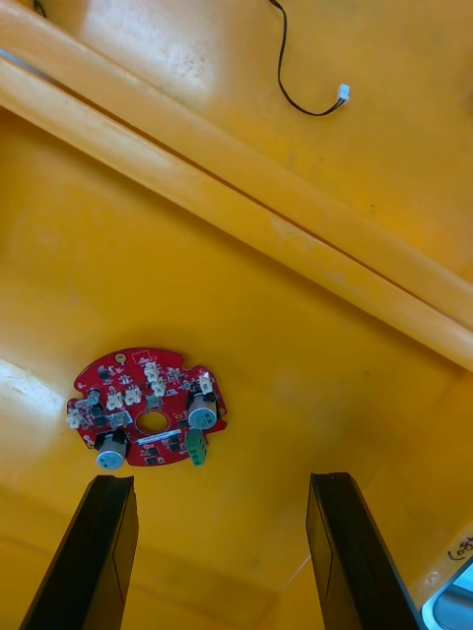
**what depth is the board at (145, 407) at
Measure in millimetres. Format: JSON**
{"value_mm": 228}

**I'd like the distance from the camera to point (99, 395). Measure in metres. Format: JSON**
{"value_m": 0.223}

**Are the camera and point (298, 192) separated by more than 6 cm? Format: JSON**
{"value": true}

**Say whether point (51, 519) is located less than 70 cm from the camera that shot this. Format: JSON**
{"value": true}

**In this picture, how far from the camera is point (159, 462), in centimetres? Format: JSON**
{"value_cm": 25.2}

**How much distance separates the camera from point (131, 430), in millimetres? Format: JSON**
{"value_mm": 240}

